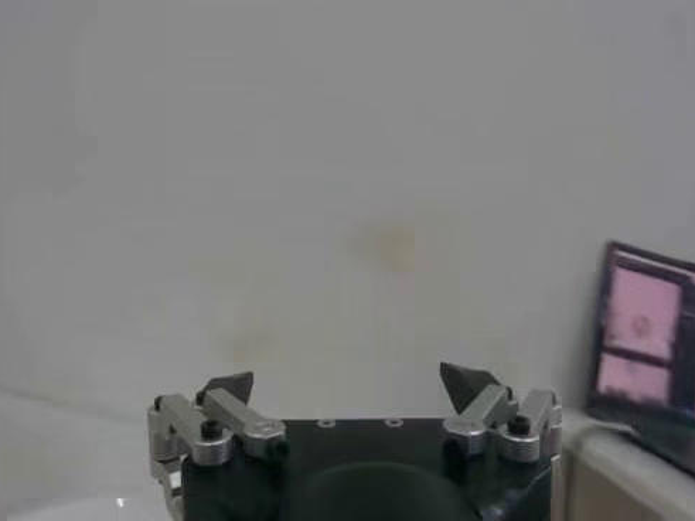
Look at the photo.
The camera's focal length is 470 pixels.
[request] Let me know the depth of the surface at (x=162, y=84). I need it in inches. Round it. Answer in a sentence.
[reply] The camera sees the surface at (x=162, y=84) at a depth of 25 in.
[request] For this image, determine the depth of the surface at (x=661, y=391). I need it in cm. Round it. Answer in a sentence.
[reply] The surface at (x=661, y=391) has a depth from the camera of 71 cm.
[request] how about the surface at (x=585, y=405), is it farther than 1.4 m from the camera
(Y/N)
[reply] N.
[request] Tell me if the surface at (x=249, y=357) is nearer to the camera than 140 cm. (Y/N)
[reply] Y.
